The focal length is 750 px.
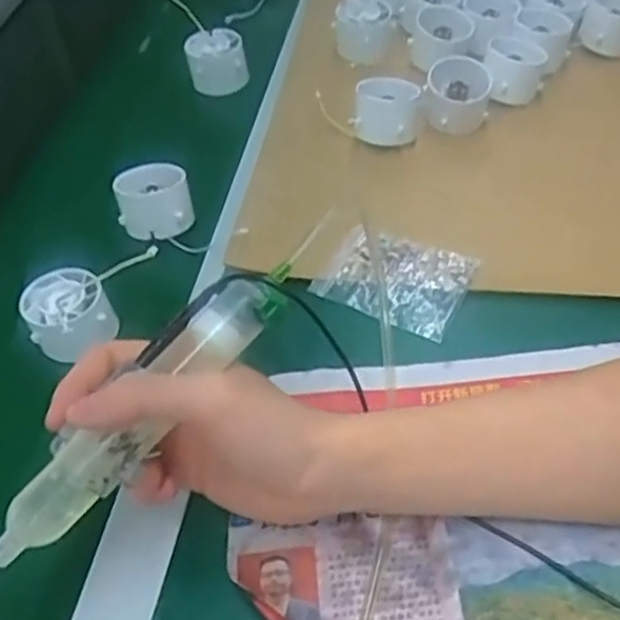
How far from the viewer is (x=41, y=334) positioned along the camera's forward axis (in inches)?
19.06

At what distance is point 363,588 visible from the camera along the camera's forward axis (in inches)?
14.36

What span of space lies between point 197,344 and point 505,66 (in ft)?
1.28

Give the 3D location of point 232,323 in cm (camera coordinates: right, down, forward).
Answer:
(-3.5, 0.7, 35.3)

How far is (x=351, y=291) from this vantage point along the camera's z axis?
0.50 meters

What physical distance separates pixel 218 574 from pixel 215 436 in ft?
0.28

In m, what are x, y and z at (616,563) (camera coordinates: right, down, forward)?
(0.156, 0.129, 0.362)

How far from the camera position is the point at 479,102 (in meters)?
0.59

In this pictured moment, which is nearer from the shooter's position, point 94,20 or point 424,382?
point 424,382

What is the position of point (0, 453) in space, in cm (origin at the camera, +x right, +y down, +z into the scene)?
(-19.4, 9.2, 49.4)

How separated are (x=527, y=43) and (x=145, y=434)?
0.47 metres

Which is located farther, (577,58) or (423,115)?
(577,58)

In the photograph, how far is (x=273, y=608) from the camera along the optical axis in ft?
1.16

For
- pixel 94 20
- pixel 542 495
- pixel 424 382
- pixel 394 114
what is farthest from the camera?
pixel 94 20

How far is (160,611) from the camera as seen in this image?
37.3cm

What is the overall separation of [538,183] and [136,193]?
38.3 cm

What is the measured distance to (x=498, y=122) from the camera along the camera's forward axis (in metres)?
0.62

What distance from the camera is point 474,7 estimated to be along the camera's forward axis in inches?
26.81

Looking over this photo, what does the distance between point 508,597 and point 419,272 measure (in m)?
0.23

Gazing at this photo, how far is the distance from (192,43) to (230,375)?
0.45 m

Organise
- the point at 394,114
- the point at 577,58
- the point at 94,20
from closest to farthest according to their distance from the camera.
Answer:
the point at 394,114, the point at 577,58, the point at 94,20

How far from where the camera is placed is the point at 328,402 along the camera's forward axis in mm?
441

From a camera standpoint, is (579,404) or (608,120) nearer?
(579,404)
